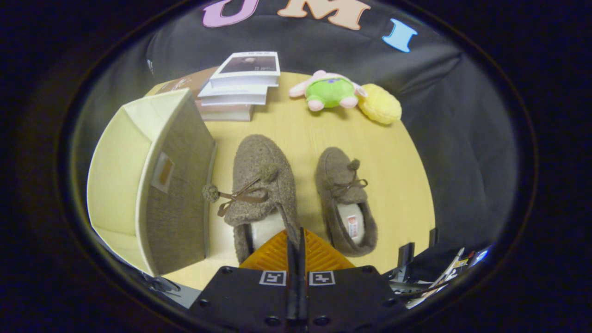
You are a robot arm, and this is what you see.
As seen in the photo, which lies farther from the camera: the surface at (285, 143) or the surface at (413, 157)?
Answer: The surface at (413, 157).
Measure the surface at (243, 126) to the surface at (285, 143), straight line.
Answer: 115 mm.
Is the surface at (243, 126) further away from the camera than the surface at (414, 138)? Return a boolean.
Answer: False
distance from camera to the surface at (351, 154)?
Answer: 364 mm.
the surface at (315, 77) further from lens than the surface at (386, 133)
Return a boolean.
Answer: False
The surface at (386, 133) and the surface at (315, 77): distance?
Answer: 318 mm.
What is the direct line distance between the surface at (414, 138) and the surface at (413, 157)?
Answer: 587 mm.
